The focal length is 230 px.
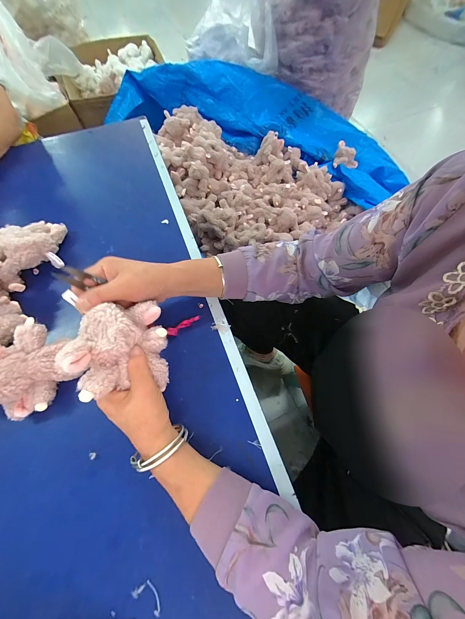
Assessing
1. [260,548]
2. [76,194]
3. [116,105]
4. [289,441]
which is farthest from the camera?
[116,105]

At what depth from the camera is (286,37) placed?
0.913m

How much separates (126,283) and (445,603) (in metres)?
0.381

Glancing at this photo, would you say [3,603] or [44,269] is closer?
[3,603]

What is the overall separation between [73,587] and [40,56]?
1802 mm

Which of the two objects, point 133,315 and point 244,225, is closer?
point 133,315

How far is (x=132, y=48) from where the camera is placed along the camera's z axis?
1222 millimetres

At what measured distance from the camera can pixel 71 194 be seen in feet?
1.777

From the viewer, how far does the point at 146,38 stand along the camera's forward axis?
3.951ft

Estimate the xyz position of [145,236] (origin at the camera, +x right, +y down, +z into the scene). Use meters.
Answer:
(-0.170, -0.144, 0.459)

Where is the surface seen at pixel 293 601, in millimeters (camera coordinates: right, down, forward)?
(53, 254, 203)

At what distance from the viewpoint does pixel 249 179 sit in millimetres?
1025

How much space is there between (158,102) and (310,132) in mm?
685

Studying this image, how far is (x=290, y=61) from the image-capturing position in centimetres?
97.7

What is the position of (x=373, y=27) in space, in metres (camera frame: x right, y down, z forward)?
(0.608, -1.222, 1.011)

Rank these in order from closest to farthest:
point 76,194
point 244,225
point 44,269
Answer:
1. point 44,269
2. point 76,194
3. point 244,225

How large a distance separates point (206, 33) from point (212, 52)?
67 mm

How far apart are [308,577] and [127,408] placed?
0.235 meters

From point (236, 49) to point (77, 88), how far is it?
2.791 feet

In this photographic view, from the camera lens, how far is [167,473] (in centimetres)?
25.5

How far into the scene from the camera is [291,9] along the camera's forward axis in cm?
83.9

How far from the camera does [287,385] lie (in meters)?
0.856

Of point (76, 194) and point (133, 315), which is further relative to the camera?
point (76, 194)
